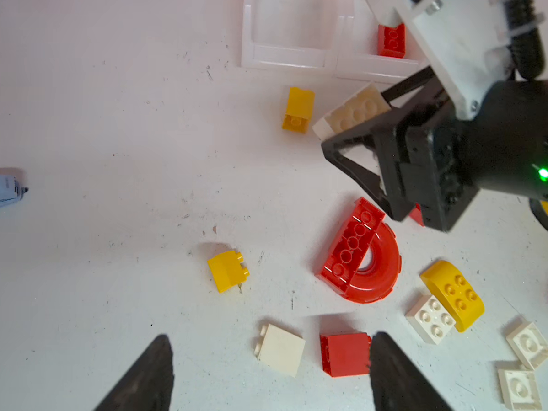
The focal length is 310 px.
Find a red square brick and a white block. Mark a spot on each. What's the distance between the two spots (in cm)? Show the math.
Red square brick: pixel (346, 353), depth ≈ 27.8 cm
White block: pixel (282, 349), depth ≈ 28.9 cm
Offset across the image ≈ 5.7 cm
Depth offset = 28.9 − 27.8 = 1.1 cm
Straight-line distance = √(offset across the image² + depth offset²) = √(5.7² + 1.1²) = 5.8 cm
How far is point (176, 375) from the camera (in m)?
0.287
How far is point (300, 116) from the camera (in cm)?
36.6
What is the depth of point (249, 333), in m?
0.305
